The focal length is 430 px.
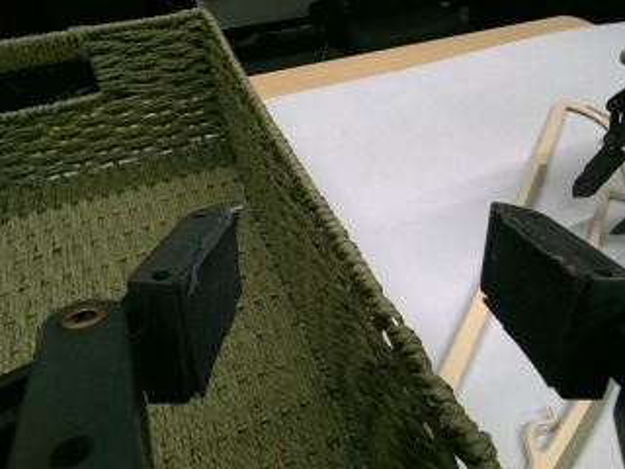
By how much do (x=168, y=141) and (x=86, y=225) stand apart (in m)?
0.10

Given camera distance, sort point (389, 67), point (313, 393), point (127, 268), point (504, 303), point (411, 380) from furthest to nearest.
1. point (389, 67)
2. point (127, 268)
3. point (313, 393)
4. point (411, 380)
5. point (504, 303)

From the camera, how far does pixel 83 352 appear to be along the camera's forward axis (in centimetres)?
6.4

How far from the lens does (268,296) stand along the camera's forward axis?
10.92 inches

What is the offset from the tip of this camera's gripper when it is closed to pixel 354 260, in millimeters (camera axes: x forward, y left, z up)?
(36, 1, -2)

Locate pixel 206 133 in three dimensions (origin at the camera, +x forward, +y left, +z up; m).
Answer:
(0.389, 0.096, 0.091)

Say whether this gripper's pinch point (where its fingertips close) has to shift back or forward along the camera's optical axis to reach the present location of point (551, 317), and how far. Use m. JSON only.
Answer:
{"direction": "back", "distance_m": 0.035}

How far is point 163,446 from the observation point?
0.713 feet

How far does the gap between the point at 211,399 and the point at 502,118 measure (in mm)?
378

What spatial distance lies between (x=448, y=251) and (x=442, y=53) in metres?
0.38

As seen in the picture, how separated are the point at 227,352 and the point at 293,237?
8.5 centimetres

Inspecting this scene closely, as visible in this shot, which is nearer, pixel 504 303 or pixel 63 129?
pixel 504 303

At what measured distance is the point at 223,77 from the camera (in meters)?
0.30

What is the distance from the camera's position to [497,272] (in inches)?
3.86

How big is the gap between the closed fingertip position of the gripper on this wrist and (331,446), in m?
0.14

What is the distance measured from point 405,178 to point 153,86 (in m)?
0.22

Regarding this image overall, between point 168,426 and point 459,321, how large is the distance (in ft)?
0.58

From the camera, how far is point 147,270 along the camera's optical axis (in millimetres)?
76

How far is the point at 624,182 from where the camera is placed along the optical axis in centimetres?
34.7

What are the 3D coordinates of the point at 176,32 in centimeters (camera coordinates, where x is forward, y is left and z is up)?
(32.6, 10.2, 15.3)

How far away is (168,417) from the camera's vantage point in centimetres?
22.7

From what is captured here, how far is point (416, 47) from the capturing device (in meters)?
0.59

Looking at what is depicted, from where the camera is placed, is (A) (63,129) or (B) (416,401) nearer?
(B) (416,401)

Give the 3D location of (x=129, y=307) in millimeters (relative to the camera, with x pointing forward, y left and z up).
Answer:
(75, 31, -13)

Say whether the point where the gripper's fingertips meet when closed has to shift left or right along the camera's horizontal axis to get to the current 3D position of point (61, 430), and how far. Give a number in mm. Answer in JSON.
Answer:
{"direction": "left", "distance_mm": 45}

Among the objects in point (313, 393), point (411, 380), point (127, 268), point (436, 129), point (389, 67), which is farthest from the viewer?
point (389, 67)

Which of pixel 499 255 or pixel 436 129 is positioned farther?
pixel 436 129
